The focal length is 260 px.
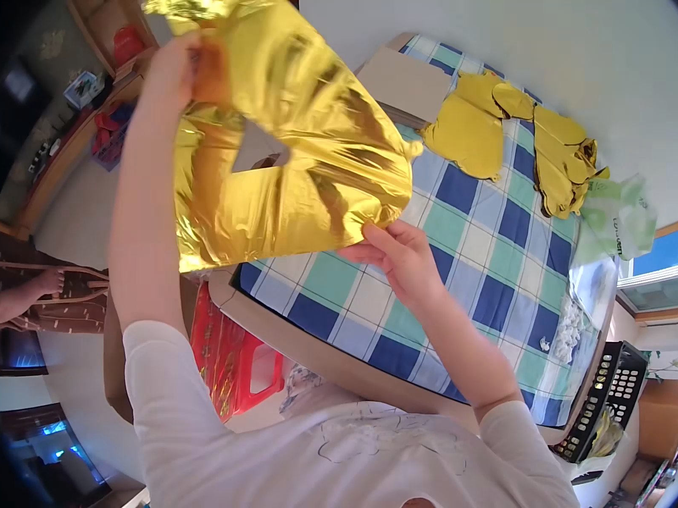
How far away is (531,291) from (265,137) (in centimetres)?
53.2

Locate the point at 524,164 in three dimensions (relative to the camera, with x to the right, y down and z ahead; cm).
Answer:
(43.1, -21.3, 47.2)

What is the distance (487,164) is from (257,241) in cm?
47.5

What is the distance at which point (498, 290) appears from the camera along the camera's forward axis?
0.418 meters

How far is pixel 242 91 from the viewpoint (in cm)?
21.8

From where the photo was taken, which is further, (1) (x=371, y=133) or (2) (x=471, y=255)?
(2) (x=471, y=255)

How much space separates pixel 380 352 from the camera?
0.396 metres

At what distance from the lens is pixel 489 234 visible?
0.439 meters

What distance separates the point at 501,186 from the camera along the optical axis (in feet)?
1.504

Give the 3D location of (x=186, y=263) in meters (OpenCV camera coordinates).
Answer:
(-0.203, 0.013, 0.303)

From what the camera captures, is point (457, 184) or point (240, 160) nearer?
point (240, 160)

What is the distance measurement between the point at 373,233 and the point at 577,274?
52.0 centimetres

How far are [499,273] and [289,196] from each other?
1.315ft

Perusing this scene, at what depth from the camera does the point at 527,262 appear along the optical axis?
425 millimetres

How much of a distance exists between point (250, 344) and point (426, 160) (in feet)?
2.220

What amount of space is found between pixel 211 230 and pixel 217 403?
1.599 feet

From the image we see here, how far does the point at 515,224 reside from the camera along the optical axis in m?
0.444

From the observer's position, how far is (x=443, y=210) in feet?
1.459

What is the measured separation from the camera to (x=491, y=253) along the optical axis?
43.2 cm

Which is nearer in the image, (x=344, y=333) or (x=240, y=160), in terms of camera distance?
(x=240, y=160)

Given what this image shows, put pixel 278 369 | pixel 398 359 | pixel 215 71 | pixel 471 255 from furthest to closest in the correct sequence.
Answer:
pixel 278 369, pixel 471 255, pixel 398 359, pixel 215 71

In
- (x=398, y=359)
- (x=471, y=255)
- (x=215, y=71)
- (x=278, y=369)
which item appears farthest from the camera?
(x=278, y=369)

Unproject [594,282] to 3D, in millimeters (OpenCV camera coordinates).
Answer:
(633, 74, 410)
